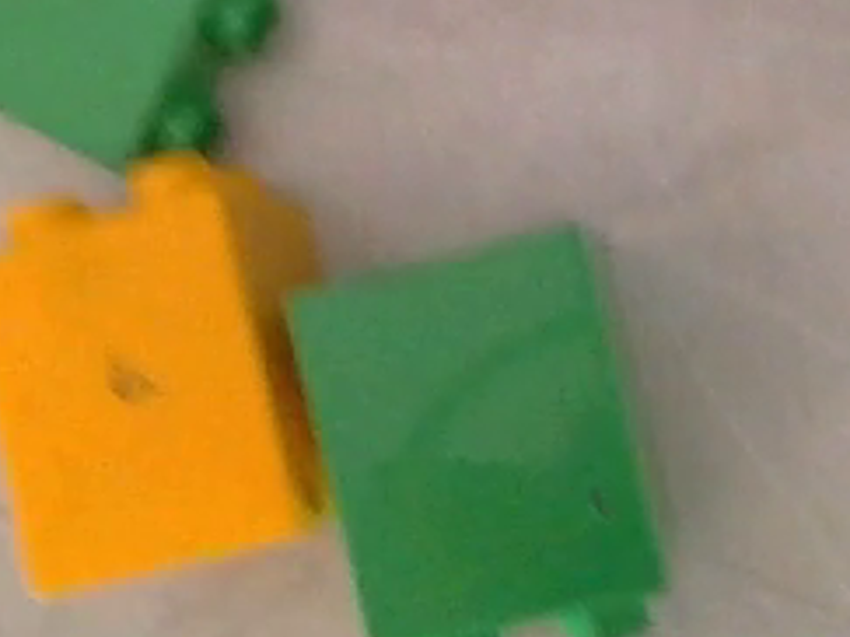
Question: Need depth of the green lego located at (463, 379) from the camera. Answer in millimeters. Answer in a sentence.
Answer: By my estimate, the green lego located at (463, 379) is 140 millimetres from the camera.

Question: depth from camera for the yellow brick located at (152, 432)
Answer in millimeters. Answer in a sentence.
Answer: The camera is separated from the yellow brick located at (152, 432) by 146 millimetres.

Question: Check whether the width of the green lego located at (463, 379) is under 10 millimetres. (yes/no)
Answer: No.

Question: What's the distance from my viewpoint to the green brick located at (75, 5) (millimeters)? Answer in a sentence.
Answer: The camera is separated from the green brick located at (75, 5) by 167 millimetres.

